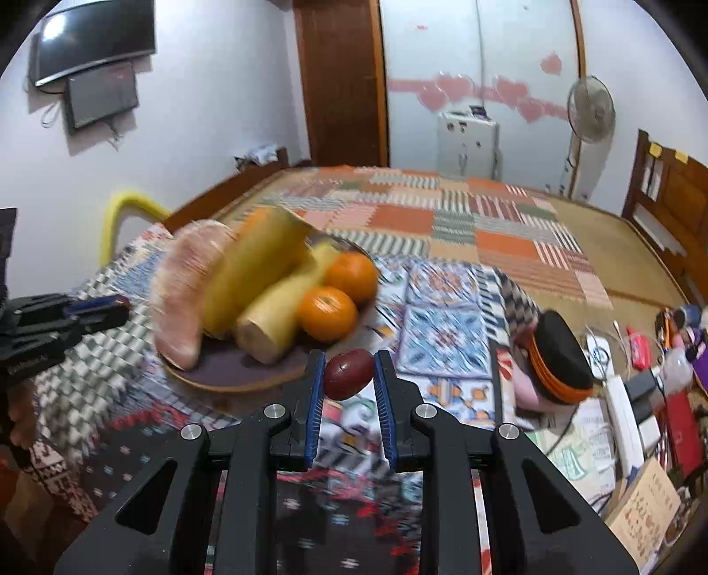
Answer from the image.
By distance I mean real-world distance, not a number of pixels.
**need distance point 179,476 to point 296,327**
12.8 cm

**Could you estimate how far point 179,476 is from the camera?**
4.8 cm

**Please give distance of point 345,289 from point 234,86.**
218.7 cm

